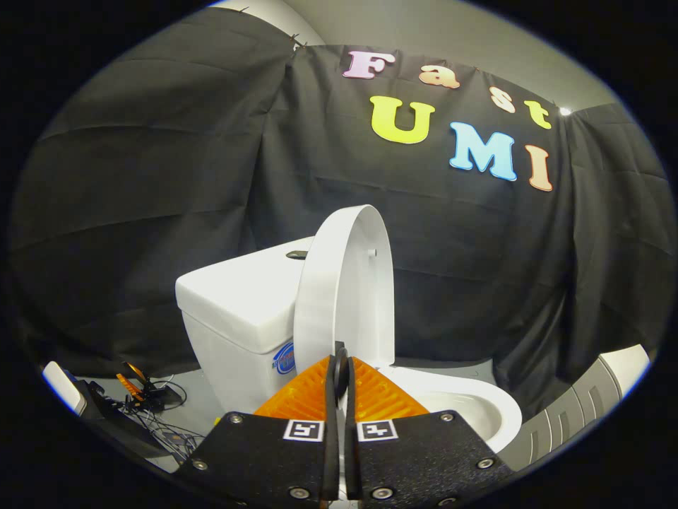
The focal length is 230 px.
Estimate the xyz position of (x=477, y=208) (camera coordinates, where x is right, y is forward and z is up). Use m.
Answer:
(0.632, 0.909, 0.247)

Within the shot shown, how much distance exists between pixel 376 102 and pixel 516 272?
3.936 feet

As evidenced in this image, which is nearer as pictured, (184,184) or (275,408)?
(275,408)

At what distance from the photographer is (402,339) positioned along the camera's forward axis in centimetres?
104.3

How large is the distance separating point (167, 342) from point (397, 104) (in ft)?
5.441

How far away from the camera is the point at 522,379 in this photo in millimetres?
685

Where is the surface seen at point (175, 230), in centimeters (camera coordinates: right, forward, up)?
(-64.1, 74.1, 11.7)

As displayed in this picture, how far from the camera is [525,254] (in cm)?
88.1

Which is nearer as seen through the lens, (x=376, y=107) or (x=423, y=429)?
(x=423, y=429)

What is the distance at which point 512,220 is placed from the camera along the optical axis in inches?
34.61

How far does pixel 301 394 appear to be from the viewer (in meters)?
0.097

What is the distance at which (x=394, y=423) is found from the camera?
65 mm

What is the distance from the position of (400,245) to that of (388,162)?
43.6 cm

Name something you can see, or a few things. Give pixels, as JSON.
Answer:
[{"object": "white toilet lid", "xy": [347, 282]}, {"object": "white tank", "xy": [241, 297]}, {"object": "flush button", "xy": [296, 254]}]

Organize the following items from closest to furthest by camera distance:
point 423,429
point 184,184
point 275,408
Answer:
point 423,429
point 275,408
point 184,184

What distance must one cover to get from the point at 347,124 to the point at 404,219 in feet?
1.924

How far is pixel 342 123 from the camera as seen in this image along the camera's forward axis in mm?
939

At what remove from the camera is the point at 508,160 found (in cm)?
84.1
